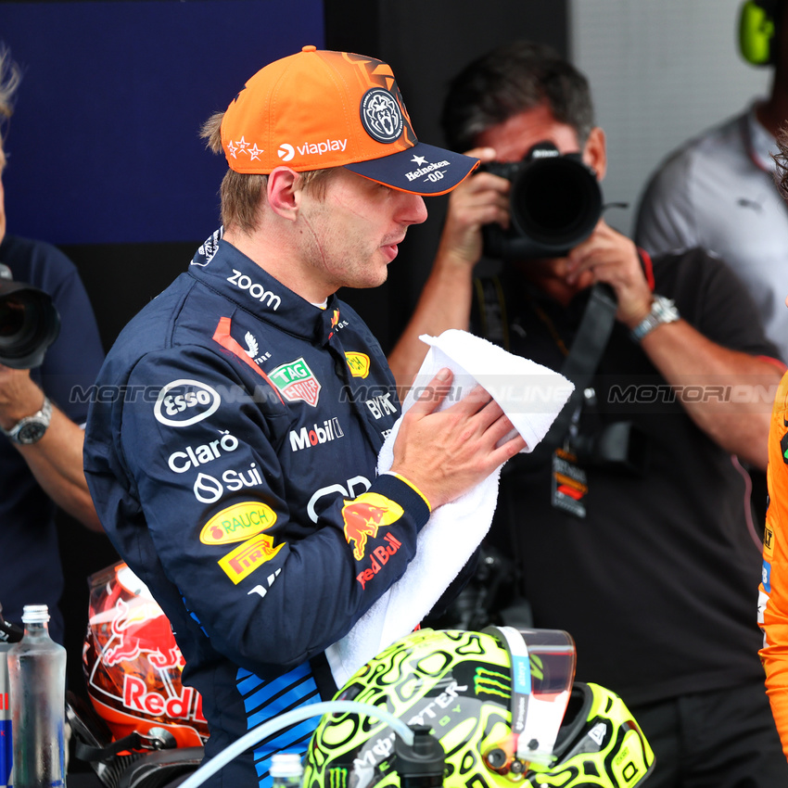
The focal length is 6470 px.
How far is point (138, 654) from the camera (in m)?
7.009
